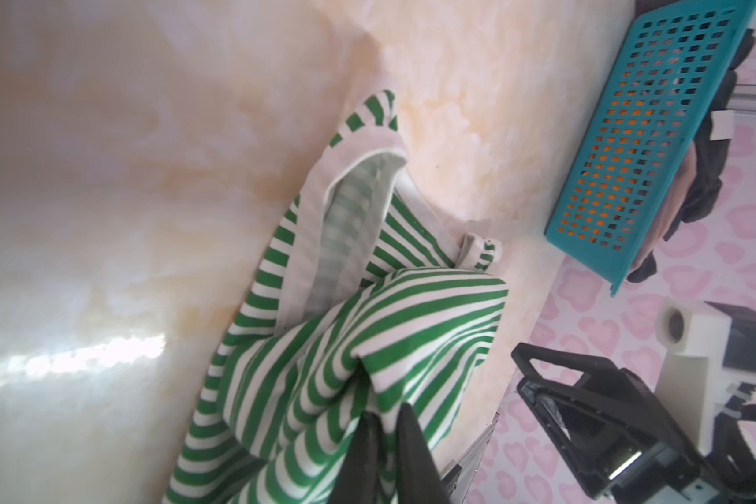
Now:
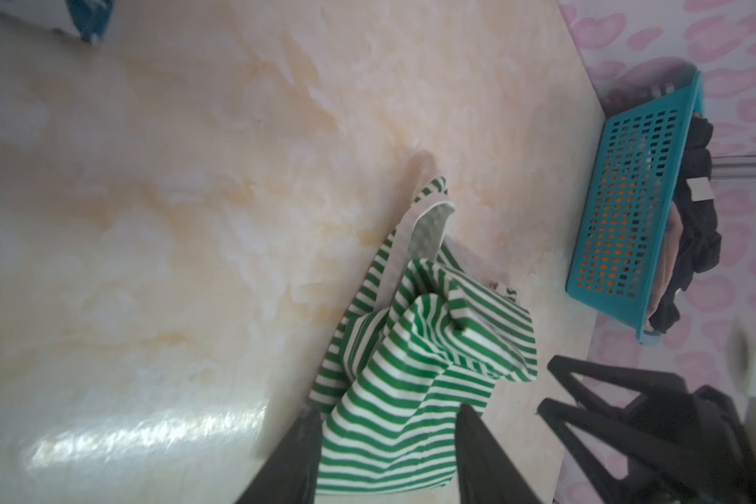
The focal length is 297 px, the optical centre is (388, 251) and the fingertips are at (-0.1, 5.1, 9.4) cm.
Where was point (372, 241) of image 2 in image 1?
[279, 194]
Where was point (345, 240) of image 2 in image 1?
[223, 196]
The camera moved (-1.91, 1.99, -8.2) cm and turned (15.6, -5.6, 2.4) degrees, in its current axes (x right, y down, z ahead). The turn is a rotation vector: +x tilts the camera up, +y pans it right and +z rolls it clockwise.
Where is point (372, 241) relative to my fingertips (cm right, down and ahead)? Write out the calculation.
In image 1: (279, 194)
Lens distortion: small
With the camera's turn undone = (279, 194) rotated by (-15.6, 5.6, -2.4) degrees = (312, 280)
Parallax in x = 312 - 372 = -60 px
Pixels from centre = 312 - 388 = -76 px
Depth = (focal length * move right - pixels from centre * move ahead) / parallax = (297 * (-1.91) - (-76) * (-8.2)) / (-60) = (-567.27 - 623.2) / (-60) = -1190.47 / (-60) = 19.8 cm
Right of the camera = (x - centre x) * depth / focal length = (372 - 388) * 19.8 / 297 = -1.1 cm
Down from the camera = (y - centre y) * depth / focal length = (241 - 251) * 19.8 / 297 = -0.7 cm
Offset = (right, down, depth) - fingertips = (-1.1, -0.7, 19.8) - (-0.1, 5.1, 9.4) = (-1.0, -5.8, 10.4) cm
Would closing now pinch that exact spot? no
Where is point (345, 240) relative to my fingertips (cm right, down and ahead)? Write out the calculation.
In image 1: (223, 196)
Lens distortion: small
With the camera's turn undone = (223, 196) rotated by (-15.6, 5.6, -2.4) degrees = (260, 284)
Parallax in x = 260 - 345 = -85 px
Pixels from centre = 260 - 388 = -128 px
Depth = (focal length * move right - pixels from centre * move ahead) / parallax = (297 * (-1.91) - (-128) * (-8.2)) / (-85) = (-567.27 - 1049.6) / (-85) = -1616.87 / (-85) = 19.0 cm
Right of the camera = (x - centre x) * depth / focal length = (345 - 388) * 19.0 / 297 = -2.8 cm
Down from the camera = (y - centre y) * depth / focal length = (240 - 251) * 19.0 / 297 = -0.7 cm
Offset = (right, down, depth) - fingertips = (-2.8, -0.7, 19.0) - (-0.1, 5.1, 9.4) = (-2.7, -5.8, 9.6) cm
Would closing now pinch that exact spot? no
